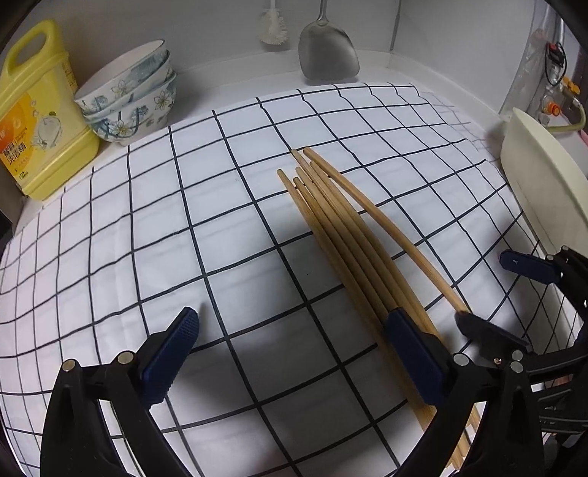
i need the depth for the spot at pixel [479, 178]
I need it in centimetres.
The spot at pixel [479, 178] sits about 18.3 cm away.

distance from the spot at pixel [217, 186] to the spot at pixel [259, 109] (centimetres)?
Somewhere around 9.9 cm.

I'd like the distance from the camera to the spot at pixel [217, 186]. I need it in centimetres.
Its depth is about 16.3 cm.

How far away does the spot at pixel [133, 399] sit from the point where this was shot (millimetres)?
42 mm from the camera.

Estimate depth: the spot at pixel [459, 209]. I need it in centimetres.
About 16.1 cm.

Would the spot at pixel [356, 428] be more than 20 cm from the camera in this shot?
No

